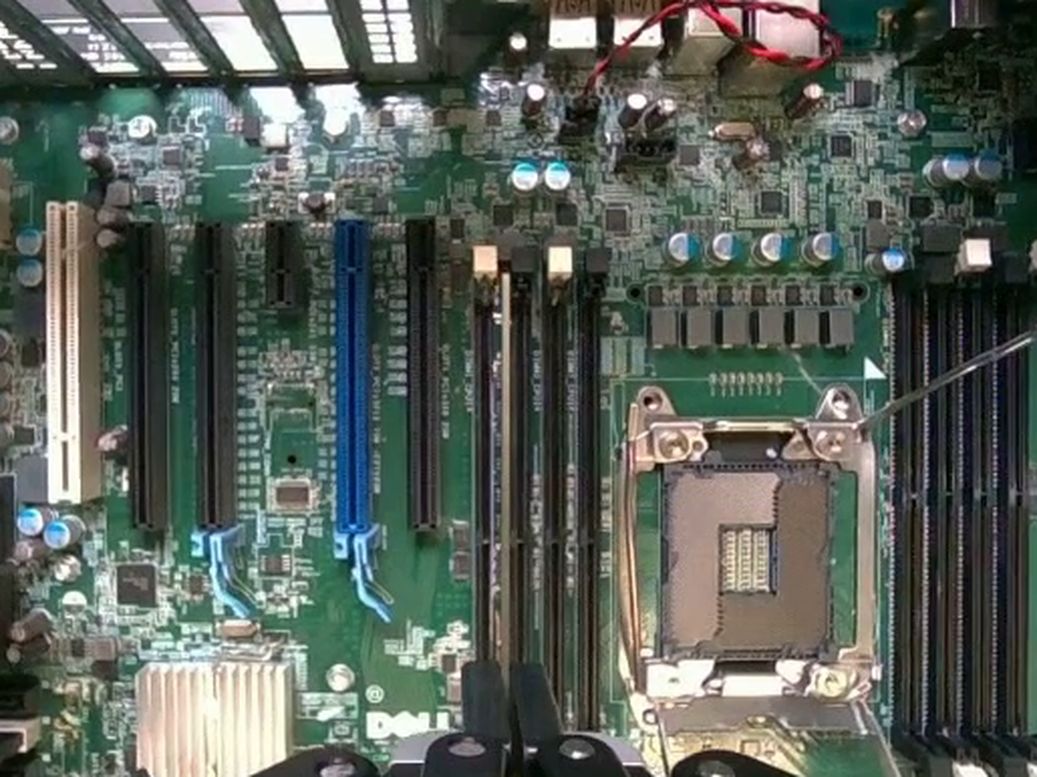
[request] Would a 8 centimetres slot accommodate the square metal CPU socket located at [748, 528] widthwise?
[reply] Yes.
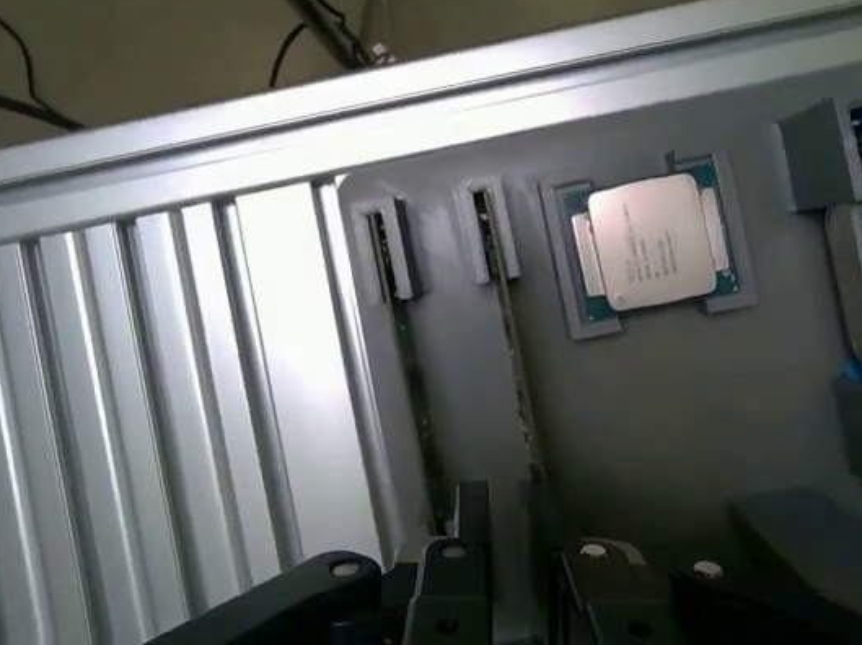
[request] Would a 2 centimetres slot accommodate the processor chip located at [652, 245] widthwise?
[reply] No.
